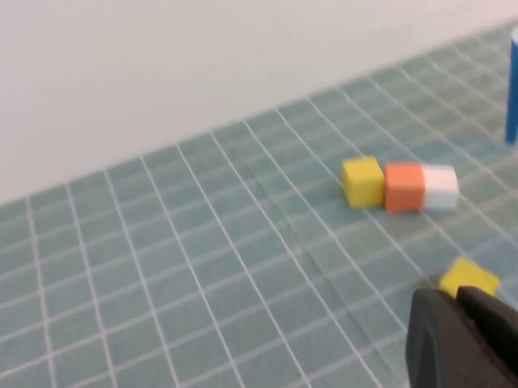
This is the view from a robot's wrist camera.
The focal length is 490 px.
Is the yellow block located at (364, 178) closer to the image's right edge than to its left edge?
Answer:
Yes.
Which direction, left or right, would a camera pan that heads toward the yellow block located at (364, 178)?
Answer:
Right.
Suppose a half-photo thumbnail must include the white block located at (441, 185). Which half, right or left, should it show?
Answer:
Right.
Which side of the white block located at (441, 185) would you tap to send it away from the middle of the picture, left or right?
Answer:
Left.
